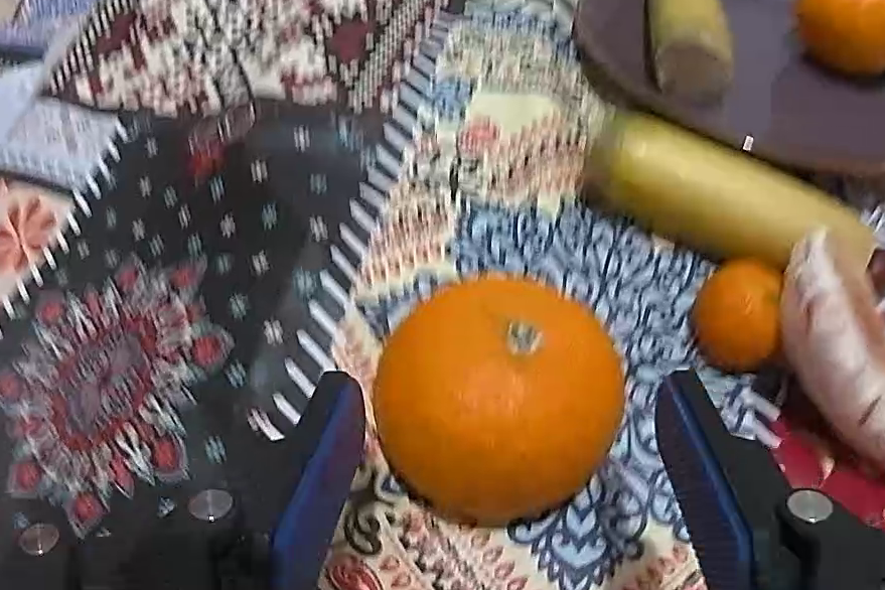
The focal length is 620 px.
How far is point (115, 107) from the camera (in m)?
0.25
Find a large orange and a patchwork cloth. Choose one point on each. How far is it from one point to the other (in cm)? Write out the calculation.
Large orange: pixel (499, 400), depth: about 13.2 cm
Patchwork cloth: pixel (190, 143), depth: about 23.5 cm
Gap across the image: about 15.2 cm
Depth gap = 23.5 - 13.2 = 10.3 cm
Distance = sqrt(gap across the image^2 + depth gap^2) = sqrt(15.2^2 + 10.3^2) = 18.4 cm
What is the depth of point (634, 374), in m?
0.18
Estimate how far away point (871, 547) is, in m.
0.06
